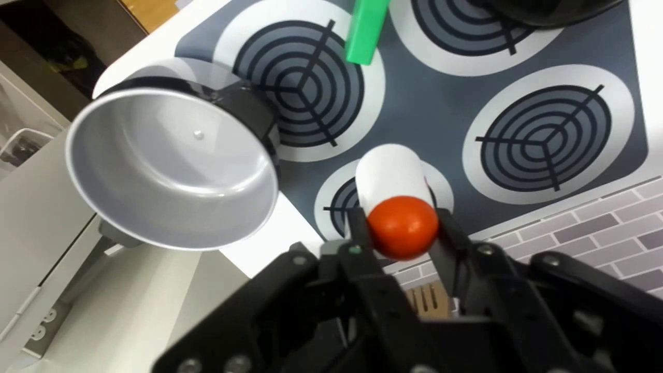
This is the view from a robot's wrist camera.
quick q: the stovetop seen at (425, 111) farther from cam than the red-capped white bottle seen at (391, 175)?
yes
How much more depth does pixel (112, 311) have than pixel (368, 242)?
54.2 centimeters
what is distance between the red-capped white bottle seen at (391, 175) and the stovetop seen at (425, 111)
11.6 centimeters
